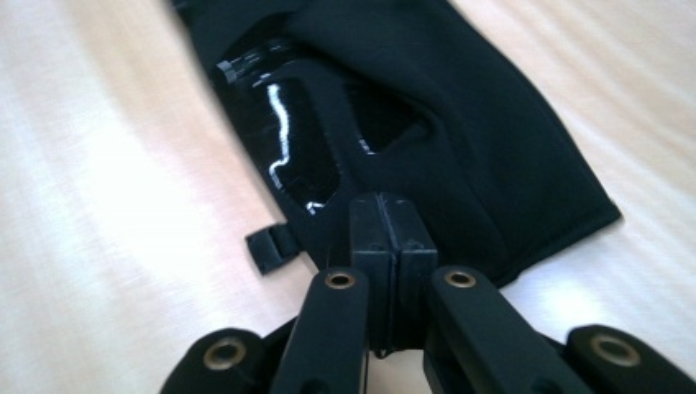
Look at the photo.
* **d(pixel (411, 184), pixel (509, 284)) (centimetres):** 3.9
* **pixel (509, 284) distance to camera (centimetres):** 9.7
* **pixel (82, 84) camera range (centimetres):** 13.9
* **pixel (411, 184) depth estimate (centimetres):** 11.0
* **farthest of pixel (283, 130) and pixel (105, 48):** pixel (105, 48)
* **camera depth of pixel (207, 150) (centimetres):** 12.9
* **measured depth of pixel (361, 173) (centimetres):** 11.1
